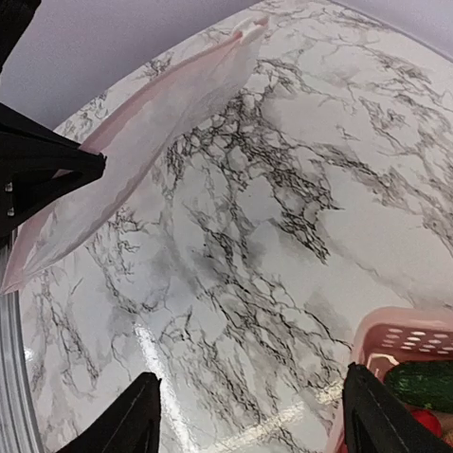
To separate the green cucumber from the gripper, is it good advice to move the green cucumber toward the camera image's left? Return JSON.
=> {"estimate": "no"}
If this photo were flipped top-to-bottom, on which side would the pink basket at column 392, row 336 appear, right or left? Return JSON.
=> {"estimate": "right"}
